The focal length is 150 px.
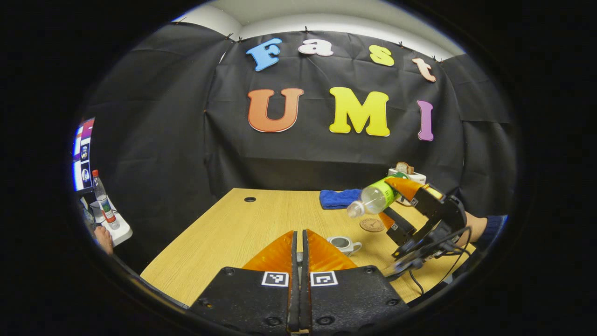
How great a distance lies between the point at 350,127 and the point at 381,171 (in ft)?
1.03

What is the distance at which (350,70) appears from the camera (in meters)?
0.65

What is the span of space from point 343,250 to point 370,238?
0.17m

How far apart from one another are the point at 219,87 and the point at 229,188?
2.322 ft

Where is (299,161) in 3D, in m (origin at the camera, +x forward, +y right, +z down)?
(0.748, 0.011, -0.063)

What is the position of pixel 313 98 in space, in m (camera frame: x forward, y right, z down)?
(0.712, 0.087, -0.454)

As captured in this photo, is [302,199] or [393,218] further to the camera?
[302,199]

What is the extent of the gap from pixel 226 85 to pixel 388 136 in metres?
1.00

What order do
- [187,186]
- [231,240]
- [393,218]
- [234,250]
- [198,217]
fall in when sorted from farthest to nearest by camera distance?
[198,217] > [187,186] > [231,240] > [234,250] > [393,218]

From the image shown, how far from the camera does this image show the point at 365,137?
2.312ft

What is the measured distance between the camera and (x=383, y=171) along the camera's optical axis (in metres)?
0.72

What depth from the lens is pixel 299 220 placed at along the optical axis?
0.47 meters

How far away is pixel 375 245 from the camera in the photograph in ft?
1.05

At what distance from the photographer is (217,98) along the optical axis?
0.68 m

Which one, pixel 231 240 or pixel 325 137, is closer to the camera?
pixel 231 240

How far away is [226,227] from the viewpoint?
0.38 metres

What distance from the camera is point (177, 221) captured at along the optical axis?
0.54 metres

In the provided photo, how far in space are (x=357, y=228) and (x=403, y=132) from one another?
2.170 ft

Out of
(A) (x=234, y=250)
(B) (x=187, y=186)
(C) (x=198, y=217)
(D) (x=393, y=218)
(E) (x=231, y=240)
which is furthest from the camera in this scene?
(C) (x=198, y=217)

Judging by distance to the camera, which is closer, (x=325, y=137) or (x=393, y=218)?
(x=393, y=218)

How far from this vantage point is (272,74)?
0.70 metres

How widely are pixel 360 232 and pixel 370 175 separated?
0.43m

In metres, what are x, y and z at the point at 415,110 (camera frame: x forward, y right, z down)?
(0.620, 0.726, -0.430)
